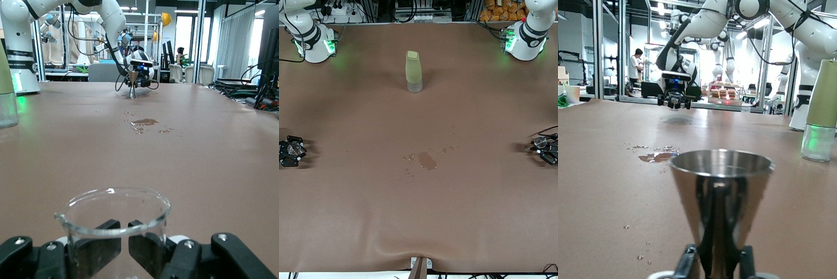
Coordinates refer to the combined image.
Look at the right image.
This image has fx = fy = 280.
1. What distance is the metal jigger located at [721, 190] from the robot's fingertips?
I estimate 8.0 centimeters.
